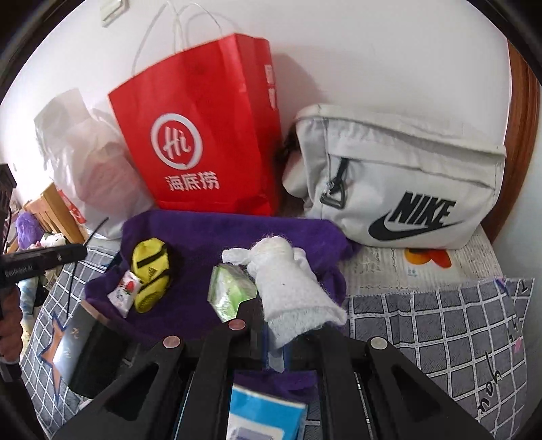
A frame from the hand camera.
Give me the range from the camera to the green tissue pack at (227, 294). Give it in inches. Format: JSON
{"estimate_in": 7.6}

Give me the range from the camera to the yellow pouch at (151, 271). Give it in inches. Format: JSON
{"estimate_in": 10.3}

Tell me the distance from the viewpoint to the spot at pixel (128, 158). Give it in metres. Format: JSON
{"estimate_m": 0.350}

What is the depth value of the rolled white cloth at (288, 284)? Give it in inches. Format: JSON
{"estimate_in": 3.6}

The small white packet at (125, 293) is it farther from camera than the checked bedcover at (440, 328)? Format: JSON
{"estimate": true}

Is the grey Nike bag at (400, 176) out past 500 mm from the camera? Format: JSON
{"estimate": false}

